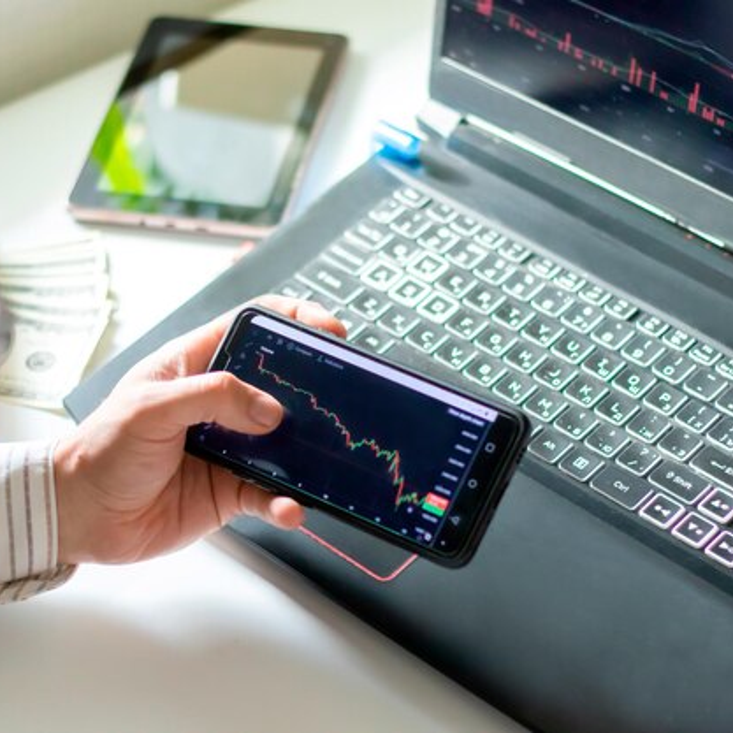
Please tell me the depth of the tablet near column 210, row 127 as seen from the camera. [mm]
1319 millimetres
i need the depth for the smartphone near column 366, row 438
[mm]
1051 millimetres
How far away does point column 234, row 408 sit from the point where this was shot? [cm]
105.4 centimetres
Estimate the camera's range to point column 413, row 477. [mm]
1042 millimetres
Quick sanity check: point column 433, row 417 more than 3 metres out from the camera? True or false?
False
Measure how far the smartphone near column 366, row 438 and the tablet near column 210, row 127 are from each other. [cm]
33.3 centimetres
